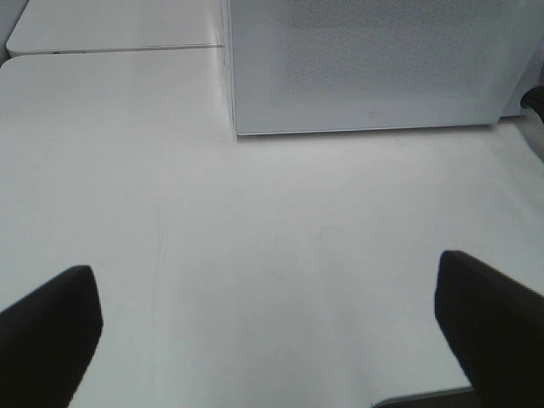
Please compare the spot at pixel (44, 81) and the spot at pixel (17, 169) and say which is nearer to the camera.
The spot at pixel (17, 169).

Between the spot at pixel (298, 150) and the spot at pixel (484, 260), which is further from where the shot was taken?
The spot at pixel (298, 150).

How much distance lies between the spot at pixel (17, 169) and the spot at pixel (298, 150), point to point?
333 mm.

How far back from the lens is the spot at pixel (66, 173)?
492 mm.

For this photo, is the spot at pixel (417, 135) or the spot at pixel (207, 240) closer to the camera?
The spot at pixel (207, 240).

